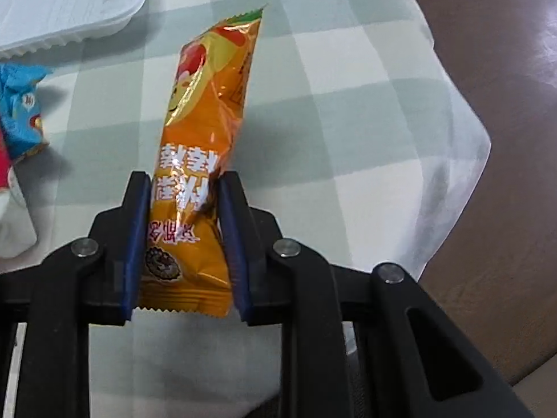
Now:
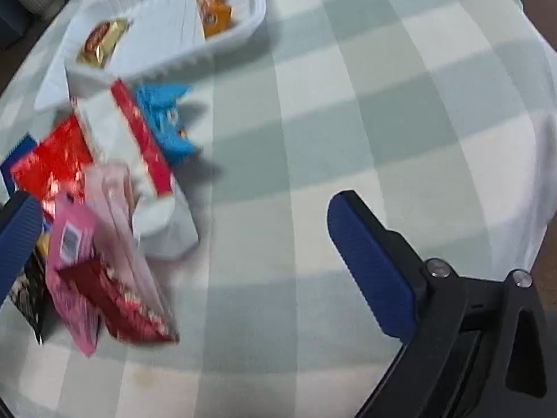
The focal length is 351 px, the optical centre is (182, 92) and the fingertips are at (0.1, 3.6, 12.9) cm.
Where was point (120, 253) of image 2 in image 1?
out of view
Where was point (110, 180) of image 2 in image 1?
out of view
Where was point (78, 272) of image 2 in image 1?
out of view
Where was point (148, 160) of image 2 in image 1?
out of view
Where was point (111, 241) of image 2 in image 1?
out of view
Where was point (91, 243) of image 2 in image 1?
out of view
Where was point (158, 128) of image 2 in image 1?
[9, 113]
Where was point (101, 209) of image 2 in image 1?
out of view
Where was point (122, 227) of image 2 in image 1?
out of view
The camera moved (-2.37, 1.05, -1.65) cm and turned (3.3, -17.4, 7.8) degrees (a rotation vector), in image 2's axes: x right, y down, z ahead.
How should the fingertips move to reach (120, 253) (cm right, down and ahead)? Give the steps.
Same point in image 1: out of view, so can't triangulate
Depth: about 17.1 cm
Right of the camera: about -3.3 cm
Down from the camera: about 8.6 cm
From the fingertips = (right, down, depth) - fingertips = (-3.3, 8.6, 17.1) - (0.1, 3.6, 12.9) = (-3.4, 5.0, 4.2) cm
Would the fingertips close on that exact spot? no
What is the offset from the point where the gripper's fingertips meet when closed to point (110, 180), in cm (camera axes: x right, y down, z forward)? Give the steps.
Same point in image 1: out of view, so can't triangulate
Depth: about 18.4 cm
Right of the camera: about -3.9 cm
Down from the camera: about 4.8 cm
From the fingertips = (right, down, depth) - fingertips = (-3.9, 4.8, 18.4) - (0.1, 3.6, 12.9) = (-4.0, 1.2, 5.5) cm
Would the fingertips close on that exact spot? no
